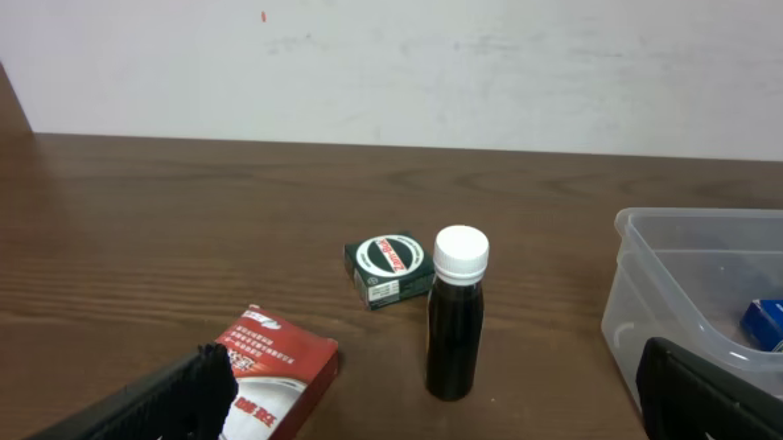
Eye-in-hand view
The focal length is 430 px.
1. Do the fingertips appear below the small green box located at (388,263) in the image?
yes
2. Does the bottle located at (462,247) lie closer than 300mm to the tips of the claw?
yes
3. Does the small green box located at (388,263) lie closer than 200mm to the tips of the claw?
no
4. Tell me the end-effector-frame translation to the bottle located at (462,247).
20mm to the right / 46mm down / 126mm forward
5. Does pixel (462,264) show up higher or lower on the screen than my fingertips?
higher
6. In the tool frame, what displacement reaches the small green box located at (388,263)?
30mm to the left / 120mm down / 224mm forward
